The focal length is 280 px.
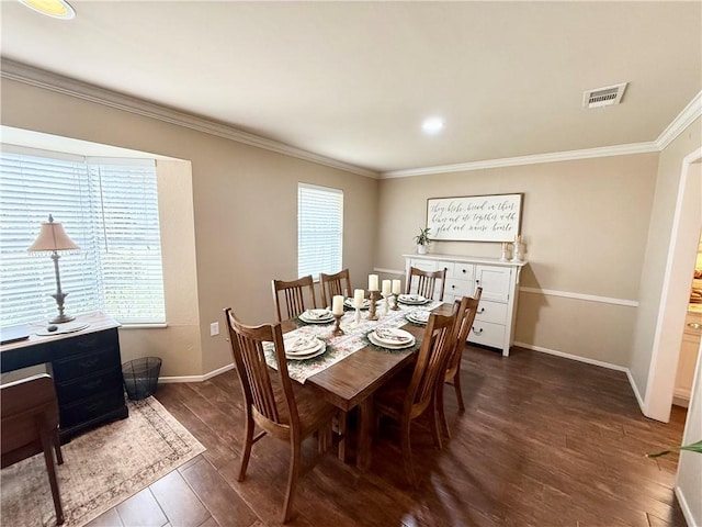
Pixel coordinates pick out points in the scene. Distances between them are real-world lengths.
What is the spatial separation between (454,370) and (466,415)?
47 centimetres

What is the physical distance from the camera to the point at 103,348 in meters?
2.02

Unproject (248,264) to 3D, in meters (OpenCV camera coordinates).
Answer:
(-1.10, 0.01, 2.99)

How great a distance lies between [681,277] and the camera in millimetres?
2117

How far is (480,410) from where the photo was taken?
2.36 metres

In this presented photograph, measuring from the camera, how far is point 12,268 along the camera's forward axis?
2.05m

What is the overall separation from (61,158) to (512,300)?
4.49 metres

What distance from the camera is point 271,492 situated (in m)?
1.59

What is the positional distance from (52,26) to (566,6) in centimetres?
230

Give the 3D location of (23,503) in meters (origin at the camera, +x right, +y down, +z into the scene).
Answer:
(-1.72, 1.26, 1.47)

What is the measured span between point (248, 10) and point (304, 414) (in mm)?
1944

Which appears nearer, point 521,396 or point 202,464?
point 202,464

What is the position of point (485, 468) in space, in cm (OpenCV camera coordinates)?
(85, 130, 178)

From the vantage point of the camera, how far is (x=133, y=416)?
86.0 inches

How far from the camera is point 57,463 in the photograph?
1.73 metres

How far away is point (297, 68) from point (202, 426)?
254 centimetres

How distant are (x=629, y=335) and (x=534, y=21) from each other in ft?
11.1

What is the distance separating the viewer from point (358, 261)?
14.9ft

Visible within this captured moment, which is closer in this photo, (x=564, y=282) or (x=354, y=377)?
(x=354, y=377)

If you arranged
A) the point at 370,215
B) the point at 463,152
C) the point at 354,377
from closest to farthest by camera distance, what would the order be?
the point at 354,377 < the point at 463,152 < the point at 370,215

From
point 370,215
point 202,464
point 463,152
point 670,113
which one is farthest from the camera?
point 370,215

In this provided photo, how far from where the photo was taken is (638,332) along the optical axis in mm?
2783
